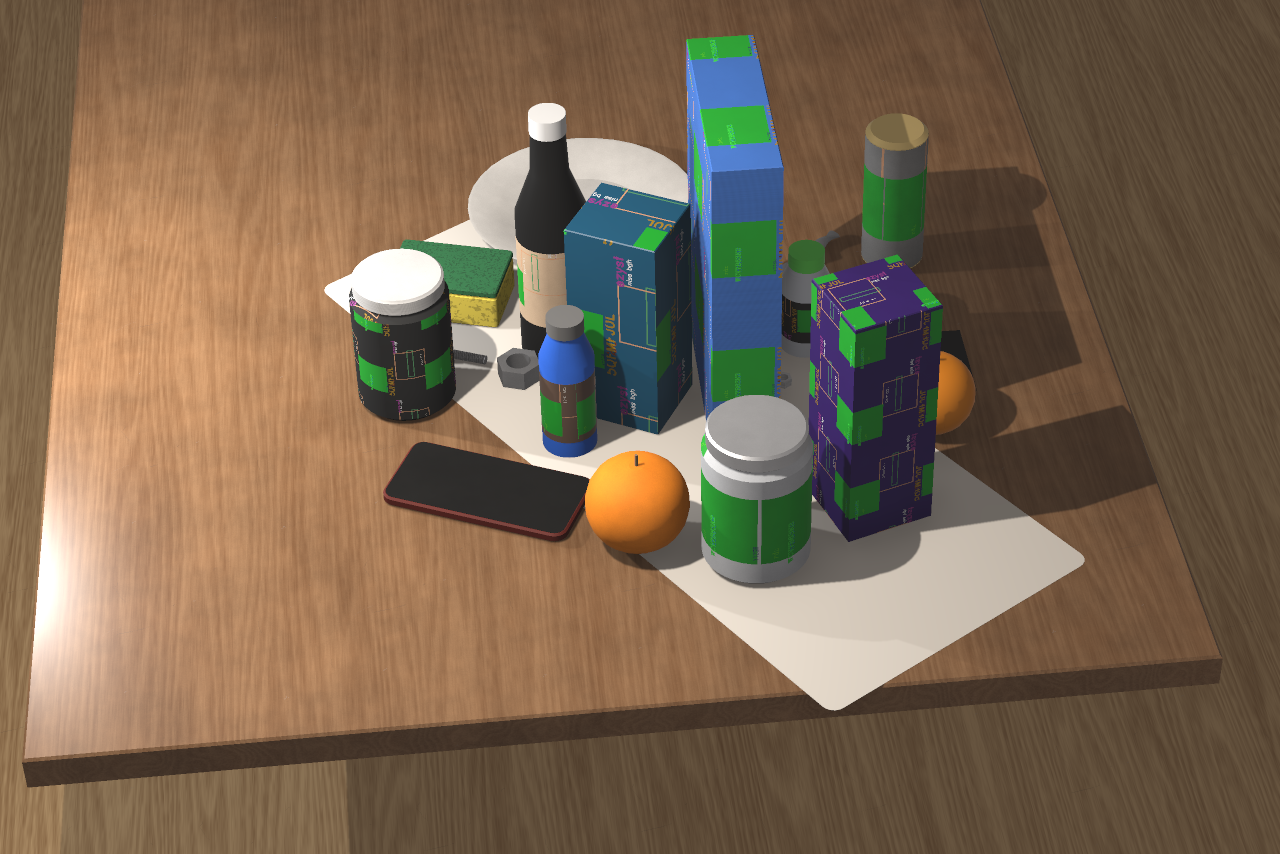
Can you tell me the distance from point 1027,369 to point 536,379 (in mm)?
406

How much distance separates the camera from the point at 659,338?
92.33 inches

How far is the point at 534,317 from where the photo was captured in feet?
8.028

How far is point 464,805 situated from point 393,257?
93.2 cm

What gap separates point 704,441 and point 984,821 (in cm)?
103.0

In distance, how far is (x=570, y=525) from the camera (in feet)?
7.575

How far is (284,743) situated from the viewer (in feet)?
7.049

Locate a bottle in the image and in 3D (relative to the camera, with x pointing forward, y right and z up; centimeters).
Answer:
(567, 385), at (233.4, -5.7, 3.3)

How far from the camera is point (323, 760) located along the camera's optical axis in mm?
2164

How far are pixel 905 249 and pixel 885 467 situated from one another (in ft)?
1.115

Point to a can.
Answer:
(894, 188)

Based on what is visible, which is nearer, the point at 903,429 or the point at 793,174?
the point at 903,429

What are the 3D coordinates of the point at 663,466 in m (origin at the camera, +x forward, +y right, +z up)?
(2.263, 0.018, -0.030)

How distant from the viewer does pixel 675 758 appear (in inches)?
125.88

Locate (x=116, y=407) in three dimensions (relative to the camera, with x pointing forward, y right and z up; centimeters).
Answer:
(244.3, -43.0, 1.6)

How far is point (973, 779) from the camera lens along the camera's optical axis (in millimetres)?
3165

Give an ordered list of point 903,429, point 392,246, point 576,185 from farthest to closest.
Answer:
point 392,246 → point 576,185 → point 903,429

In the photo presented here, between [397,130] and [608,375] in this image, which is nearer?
[608,375]

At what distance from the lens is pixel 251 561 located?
229.3 cm
